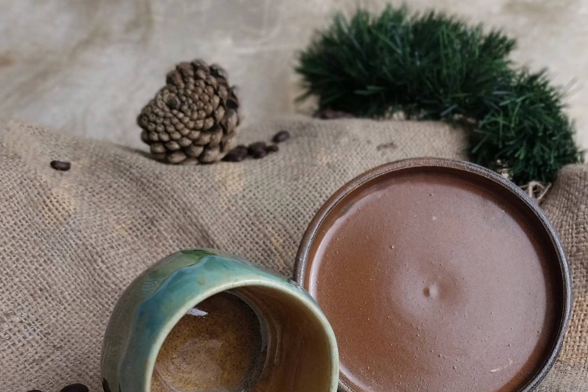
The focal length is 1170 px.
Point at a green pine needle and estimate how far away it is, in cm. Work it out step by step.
Pixel: (442, 85)
Endpoints: (313, 35), (574, 136)
Size in the image = √((574 − 313)² + (136 − 35)²) = 280 px
Real size ≈ 15.4 cm
Depth = focal length × real size / size in the image = 1170 × 15.4 / 280 = 64.3 cm
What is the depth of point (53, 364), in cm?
54.1
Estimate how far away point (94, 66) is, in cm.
76.3
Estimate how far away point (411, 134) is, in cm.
63.6
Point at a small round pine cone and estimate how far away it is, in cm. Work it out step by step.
Pixel: (191, 115)
Endpoints: (164, 161), (221, 67)
Size in the image = √((221 − 164)² + (161 − 67)²) = 110 px
Real size ≈ 5.6 cm
Depth = focal length × real size / size in the image = 1170 × 5.6 / 110 = 59.6 cm
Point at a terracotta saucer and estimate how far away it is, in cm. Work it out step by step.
Pixel: (437, 287)
Endpoints: (327, 201), (546, 371)
Size in the image = √((546 − 327)² + (371 − 201)²) = 277 px
Real size ≈ 12.7 cm
Depth = focal length × real size / size in the image = 1170 × 12.7 / 277 = 53.6 cm
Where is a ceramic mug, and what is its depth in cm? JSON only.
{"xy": [206, 376], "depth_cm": 49.7}
